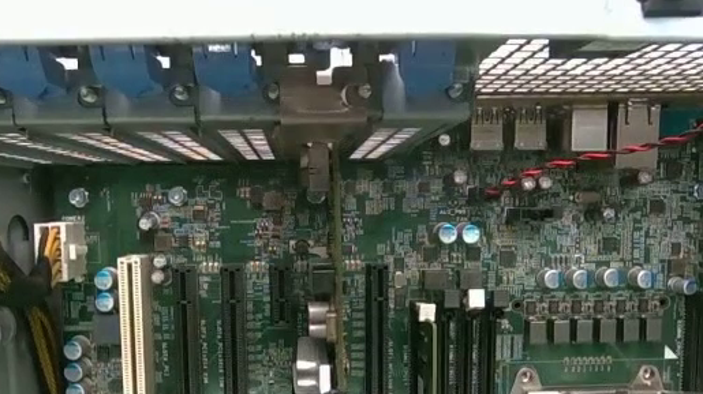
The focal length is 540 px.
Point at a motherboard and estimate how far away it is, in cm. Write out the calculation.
Location: (507, 325)
Opposite edges: (62, 325), (685, 322)
Apparent size = √((685 - 62)² + (325 - 322)²) = 623 px
True size ≈ 27.5 cm
Depth = focal length × true size / apparent size = 540 × 27.5 / 623 = 23.8 cm
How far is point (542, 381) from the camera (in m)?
0.239
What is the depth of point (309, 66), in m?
0.117
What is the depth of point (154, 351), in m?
0.232
